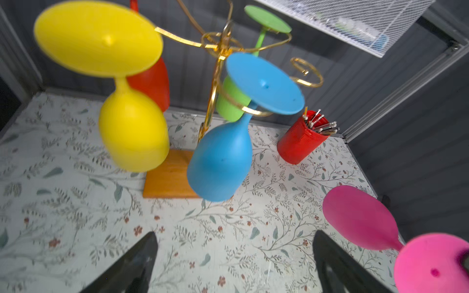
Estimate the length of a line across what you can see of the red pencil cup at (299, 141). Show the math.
Actual size ≈ 9.9 cm
Edge pixels: (287, 131), (311, 152)
Size in the image = √((311 − 287)² + (152 − 131)²) = 32 px
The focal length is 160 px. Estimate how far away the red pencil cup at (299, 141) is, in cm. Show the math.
Depth = focal length × actual size ÷ size in the image = 160 × 9.9 ÷ 32 = 49.5 cm
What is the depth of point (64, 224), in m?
0.31
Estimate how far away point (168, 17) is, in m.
0.38
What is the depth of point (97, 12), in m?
0.13
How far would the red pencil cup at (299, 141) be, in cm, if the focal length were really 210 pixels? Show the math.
Depth = focal length × actual size ÷ size in the image = 210 × 9.9 ÷ 32 = 65.0 cm
